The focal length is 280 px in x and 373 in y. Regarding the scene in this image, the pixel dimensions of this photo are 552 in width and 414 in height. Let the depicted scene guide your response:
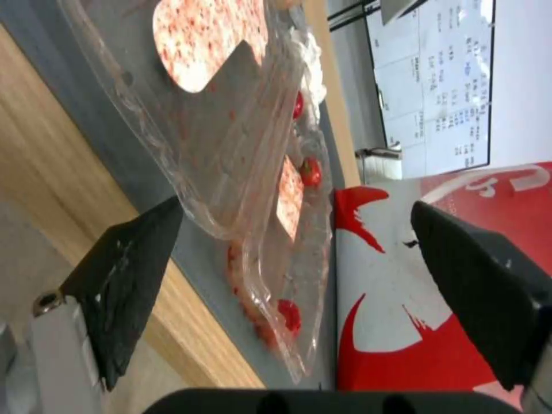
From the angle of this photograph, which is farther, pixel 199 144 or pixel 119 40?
pixel 199 144

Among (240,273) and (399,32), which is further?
(399,32)

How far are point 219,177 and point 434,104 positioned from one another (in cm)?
310.4

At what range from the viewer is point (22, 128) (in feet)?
0.27

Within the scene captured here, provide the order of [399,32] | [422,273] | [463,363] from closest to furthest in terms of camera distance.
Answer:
[463,363]
[422,273]
[399,32]

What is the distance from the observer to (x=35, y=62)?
0.288 ft

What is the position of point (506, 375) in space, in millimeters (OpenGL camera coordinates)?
(64, -35, -76)

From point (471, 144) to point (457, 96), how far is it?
1.445 ft

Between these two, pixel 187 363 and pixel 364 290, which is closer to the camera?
pixel 187 363

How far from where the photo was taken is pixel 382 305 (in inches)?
12.69

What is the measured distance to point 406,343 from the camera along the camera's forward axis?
0.29 m

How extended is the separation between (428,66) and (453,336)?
9.252 ft

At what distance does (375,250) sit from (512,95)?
9.712 feet

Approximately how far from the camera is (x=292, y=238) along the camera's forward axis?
220 mm

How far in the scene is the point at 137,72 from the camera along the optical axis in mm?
123

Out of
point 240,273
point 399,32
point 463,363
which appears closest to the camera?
point 240,273

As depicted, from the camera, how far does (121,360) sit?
0.08 m

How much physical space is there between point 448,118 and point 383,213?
9.503 feet

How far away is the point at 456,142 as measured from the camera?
9.265 ft

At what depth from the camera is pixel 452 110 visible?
2682mm

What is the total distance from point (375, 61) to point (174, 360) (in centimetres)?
293.6

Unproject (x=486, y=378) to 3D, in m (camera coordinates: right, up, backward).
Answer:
(0.192, -0.116, -0.251)

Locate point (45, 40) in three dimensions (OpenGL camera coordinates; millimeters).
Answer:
(-76, 42, -91)
